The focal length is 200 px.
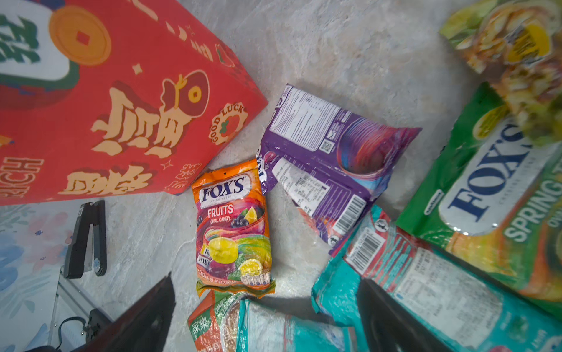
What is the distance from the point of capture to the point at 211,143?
251 mm

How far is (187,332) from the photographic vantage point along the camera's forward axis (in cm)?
30.5

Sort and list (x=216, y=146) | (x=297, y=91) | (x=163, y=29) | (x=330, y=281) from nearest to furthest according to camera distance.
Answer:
1. (x=163, y=29)
2. (x=330, y=281)
3. (x=297, y=91)
4. (x=216, y=146)

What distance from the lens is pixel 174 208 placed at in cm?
34.0

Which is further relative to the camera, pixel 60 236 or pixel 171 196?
pixel 60 236

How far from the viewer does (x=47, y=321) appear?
49.9 centimetres

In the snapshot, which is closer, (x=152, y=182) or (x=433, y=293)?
(x=433, y=293)

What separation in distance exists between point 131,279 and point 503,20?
0.597 metres

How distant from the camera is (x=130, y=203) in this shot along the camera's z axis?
39.6cm

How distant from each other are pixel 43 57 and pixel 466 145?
11.58 inches

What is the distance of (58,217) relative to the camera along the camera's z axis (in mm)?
488

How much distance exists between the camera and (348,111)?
0.213 metres

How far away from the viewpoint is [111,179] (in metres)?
0.179

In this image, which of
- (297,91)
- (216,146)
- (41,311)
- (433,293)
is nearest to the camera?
(433,293)

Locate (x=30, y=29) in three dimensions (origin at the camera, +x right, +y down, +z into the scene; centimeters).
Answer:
(-12.0, -6.6, 8.6)

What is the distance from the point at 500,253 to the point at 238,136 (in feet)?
0.930

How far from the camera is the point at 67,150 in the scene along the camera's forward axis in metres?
0.132

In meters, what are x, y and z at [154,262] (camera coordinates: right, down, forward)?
(-0.235, 0.149, 0.350)

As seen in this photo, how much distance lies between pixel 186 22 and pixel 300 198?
18.8cm

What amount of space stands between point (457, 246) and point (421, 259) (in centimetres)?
2.7

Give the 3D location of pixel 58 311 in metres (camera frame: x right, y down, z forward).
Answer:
(-0.608, 0.347, 0.493)

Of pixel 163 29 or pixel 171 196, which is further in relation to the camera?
pixel 171 196
